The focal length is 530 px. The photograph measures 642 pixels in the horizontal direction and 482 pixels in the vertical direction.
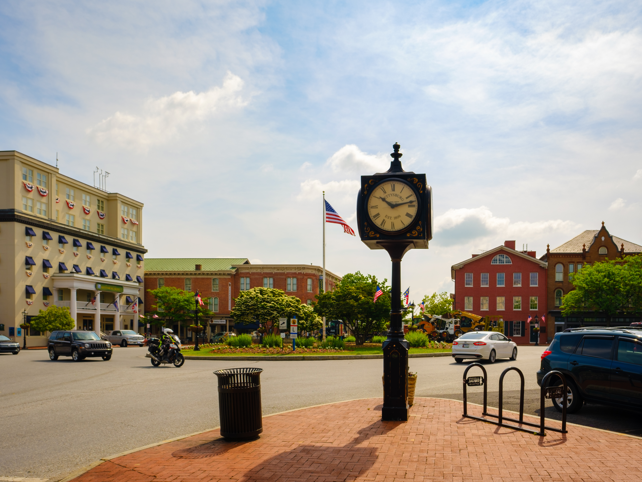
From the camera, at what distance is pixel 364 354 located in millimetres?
27150

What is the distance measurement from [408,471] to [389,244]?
13.6 ft

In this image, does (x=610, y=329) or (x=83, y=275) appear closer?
(x=610, y=329)

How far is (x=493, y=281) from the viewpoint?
67.7m

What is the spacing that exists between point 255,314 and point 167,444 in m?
31.2

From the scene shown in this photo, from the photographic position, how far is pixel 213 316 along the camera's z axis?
75230mm

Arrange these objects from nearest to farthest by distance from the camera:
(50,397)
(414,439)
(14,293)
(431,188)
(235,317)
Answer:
(414,439) < (431,188) < (50,397) < (235,317) < (14,293)

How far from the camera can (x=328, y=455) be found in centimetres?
688

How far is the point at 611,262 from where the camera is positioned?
6087cm

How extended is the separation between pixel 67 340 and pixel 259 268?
48.3 m

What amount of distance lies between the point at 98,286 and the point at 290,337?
26958 millimetres

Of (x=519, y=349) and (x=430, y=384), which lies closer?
(x=430, y=384)

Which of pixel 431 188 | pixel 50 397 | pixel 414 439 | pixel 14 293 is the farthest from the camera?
pixel 14 293

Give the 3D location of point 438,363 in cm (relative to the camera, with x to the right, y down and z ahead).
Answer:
(507, 526, 2272)

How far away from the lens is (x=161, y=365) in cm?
2390

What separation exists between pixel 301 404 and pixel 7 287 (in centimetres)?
4919

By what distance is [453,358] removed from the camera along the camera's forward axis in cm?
2575

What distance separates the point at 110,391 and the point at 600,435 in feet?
39.3

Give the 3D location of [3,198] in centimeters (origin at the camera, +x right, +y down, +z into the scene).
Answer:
(-3090, -418, 5153)

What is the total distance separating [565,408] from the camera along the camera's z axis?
25.7 feet

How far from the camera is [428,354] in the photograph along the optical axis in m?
26.9

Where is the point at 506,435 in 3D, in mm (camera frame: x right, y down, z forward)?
(2784, 2913, 7898)
